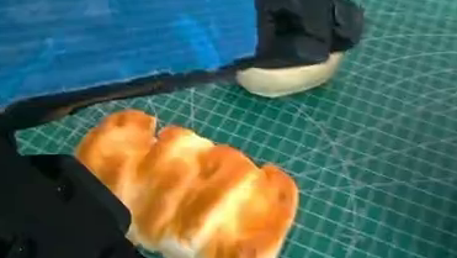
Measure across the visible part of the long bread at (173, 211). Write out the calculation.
Real size ≈ 6.1 cm
Opposite edges: (157, 253), (204, 138)
Size in pixels = √((204 - 157)² + (253 - 138)²) = 124 px
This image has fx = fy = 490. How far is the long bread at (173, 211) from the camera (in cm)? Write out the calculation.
Distance from the camera = focal length × real size / size in pixels = 490 × 6.1 / 124 = 24.1 cm
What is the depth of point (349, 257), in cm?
24.6
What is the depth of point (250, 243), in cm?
21.6
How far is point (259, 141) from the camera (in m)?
0.287
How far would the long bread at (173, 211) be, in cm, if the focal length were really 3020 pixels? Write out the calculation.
Distance from the camera = focal length × real size / size in pixels = 3020 × 6.1 / 124 = 148.6 cm
